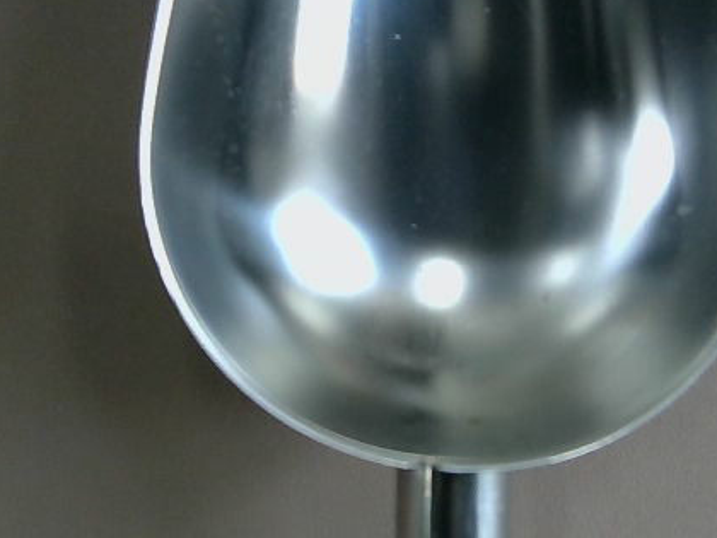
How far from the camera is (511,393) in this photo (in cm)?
12.9

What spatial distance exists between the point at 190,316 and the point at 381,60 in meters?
0.054

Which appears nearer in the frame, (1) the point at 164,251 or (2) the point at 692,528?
(1) the point at 164,251

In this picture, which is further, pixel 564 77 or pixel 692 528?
pixel 692 528

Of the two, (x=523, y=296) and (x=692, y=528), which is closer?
(x=523, y=296)

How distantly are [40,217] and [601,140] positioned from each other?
0.114 metres

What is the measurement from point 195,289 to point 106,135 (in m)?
0.055

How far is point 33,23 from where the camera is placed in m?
0.159

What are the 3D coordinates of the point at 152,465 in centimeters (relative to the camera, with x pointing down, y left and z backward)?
(4.3, 4.5, -17.7)

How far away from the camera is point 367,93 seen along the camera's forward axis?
0.441ft

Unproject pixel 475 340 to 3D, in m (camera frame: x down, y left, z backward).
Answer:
(0.012, -0.020, -0.133)

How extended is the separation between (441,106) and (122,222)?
74mm

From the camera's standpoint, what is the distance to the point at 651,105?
0.430 ft

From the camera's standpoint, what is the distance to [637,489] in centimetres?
17.4

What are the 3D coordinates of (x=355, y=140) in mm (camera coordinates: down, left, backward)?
(-22, 0, -135)

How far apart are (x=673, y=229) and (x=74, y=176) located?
0.385 ft

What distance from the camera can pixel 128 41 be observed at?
16.0cm

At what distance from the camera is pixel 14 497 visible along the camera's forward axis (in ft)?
0.588

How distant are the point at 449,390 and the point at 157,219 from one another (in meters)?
0.054

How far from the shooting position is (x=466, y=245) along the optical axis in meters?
0.135

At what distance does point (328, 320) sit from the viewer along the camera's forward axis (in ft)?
0.436
